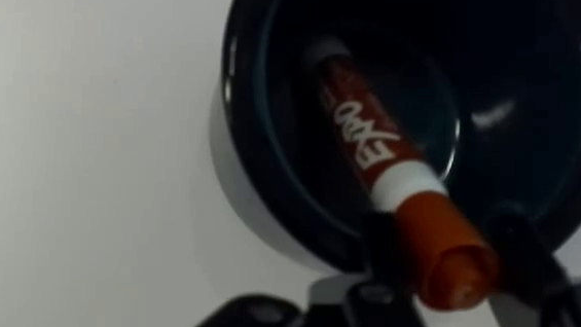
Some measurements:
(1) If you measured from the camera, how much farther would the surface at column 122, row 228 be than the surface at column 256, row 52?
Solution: 7.6 centimetres
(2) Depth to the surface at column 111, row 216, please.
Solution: 25.3 centimetres
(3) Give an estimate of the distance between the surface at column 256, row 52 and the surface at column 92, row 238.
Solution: 10.7 centimetres
